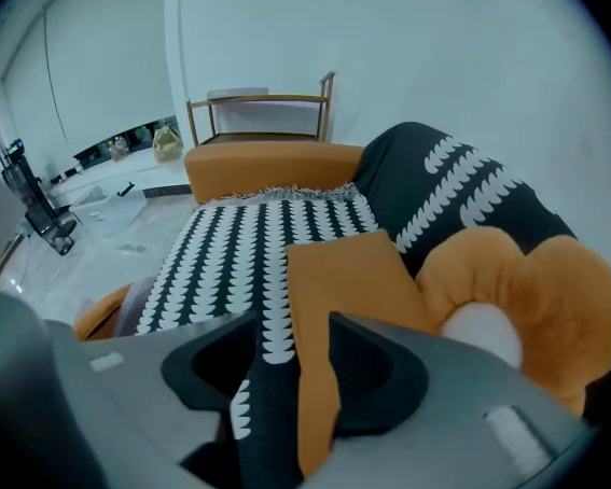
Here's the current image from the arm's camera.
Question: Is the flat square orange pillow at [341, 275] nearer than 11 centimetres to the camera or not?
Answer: no

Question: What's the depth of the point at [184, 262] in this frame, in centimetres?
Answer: It's 30.1 centimetres away.

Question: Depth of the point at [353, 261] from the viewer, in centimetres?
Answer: The depth is 22.1 centimetres.

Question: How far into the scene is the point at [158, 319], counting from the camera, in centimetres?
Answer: Looks like 21.3 centimetres.

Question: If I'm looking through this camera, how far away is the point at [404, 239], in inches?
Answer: 12.3 inches, roughly.

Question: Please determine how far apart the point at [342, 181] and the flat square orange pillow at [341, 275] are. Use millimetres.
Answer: It comes to 340 millimetres.

